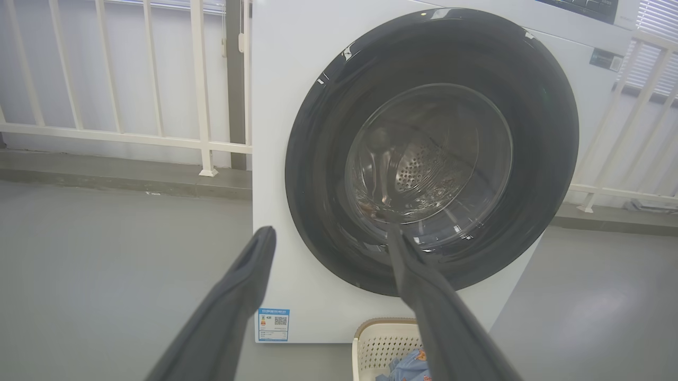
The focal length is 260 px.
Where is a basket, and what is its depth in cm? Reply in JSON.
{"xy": [387, 337], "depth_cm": 58.7}
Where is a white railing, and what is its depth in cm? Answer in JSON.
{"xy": [205, 144], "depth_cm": 130.9}
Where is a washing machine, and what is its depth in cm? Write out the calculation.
Pixel: (429, 102)
Edge pixels: (253, 171), (572, 171)
Apparent span = 572 - 253 = 319 px
Actual span: about 53.7 cm
Depth = focal length * actual span / apparent span = 260 * 53.7 / 319 = 43.8 cm
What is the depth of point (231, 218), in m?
1.156
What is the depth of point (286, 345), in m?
0.639
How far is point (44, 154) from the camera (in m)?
1.328
